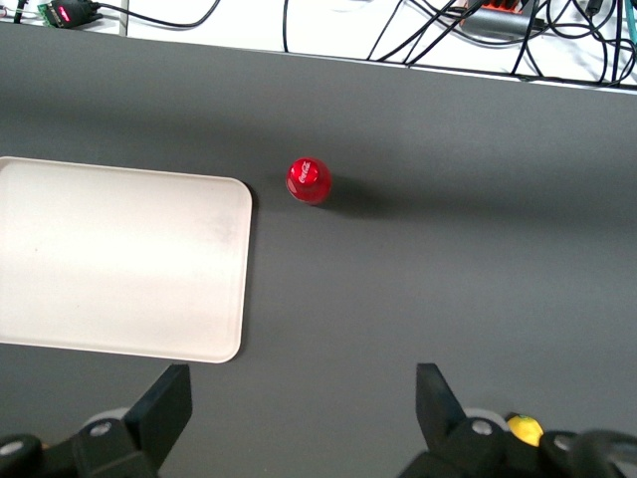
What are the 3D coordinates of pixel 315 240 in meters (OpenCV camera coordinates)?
(-0.012, 0.001, 0.552)

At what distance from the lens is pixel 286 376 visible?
561 mm

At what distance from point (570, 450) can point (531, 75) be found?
1.965 ft

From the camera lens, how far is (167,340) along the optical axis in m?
0.56

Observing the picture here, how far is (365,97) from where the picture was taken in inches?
21.29

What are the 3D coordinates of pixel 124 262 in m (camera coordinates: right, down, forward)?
(-0.286, 0.033, 0.550)

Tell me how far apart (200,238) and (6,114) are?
0.32m

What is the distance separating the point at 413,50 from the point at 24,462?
23.31 inches

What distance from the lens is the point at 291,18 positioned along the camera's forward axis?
0.54 meters

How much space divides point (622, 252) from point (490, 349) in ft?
0.79

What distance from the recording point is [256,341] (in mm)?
558

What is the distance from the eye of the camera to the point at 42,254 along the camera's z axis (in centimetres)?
54.9

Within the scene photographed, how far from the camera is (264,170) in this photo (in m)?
0.55

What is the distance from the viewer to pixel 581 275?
0.56m

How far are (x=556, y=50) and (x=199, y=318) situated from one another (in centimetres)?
64.6

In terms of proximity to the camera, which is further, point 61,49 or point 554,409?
point 554,409

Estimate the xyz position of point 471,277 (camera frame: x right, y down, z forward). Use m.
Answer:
(0.216, 0.055, 0.557)

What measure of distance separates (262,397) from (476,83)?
0.55 meters

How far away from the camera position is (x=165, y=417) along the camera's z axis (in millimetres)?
119
